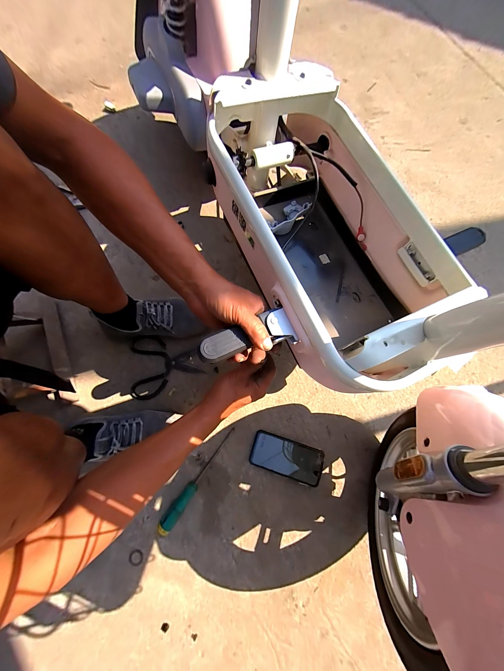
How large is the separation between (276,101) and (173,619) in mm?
1011

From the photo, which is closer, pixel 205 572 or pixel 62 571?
pixel 62 571

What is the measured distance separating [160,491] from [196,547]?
14.2cm

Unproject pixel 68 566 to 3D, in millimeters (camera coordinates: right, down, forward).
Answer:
(-195, 246, 243)

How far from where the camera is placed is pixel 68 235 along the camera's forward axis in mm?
264

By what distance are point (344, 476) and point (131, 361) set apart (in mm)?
589

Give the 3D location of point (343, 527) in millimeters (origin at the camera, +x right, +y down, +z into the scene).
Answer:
(206, 432, 514)

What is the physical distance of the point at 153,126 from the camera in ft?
2.44

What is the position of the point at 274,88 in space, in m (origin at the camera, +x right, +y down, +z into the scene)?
(0.034, -0.388, 0.358)

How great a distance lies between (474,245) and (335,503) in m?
0.59

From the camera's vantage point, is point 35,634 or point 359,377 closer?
point 359,377

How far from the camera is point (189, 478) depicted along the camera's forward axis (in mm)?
534

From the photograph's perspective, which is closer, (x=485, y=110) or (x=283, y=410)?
(x=283, y=410)

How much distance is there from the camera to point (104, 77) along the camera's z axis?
0.76 m

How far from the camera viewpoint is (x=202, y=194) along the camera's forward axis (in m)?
0.67

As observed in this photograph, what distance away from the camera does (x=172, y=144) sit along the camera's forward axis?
717 mm

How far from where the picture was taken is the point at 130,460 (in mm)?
314

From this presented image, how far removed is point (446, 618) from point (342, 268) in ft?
1.88

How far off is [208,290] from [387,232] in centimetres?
36.0

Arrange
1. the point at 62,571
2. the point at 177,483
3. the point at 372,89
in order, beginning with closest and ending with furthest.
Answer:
the point at 62,571 < the point at 177,483 < the point at 372,89

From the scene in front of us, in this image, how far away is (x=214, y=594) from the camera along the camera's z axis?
491mm

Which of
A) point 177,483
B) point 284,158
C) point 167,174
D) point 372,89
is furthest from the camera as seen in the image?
point 372,89

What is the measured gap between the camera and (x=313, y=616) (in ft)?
1.58
